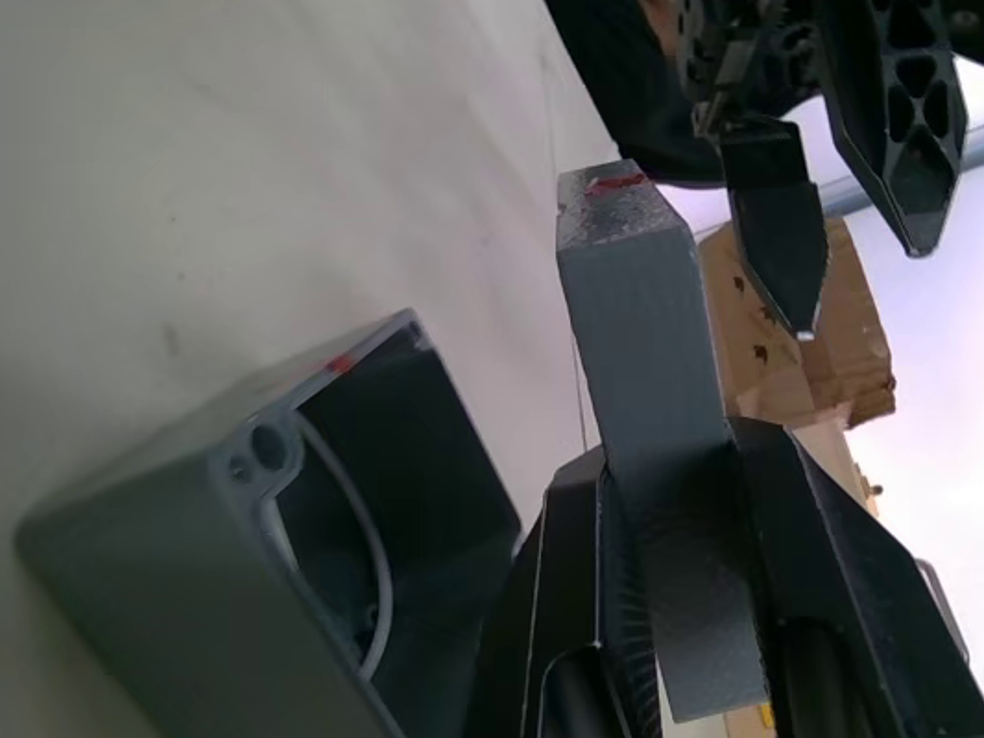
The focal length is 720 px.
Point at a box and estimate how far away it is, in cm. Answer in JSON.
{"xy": [272, 574], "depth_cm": 10.1}
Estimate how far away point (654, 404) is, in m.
0.085
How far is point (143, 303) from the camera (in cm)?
14.0
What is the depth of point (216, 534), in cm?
10.0
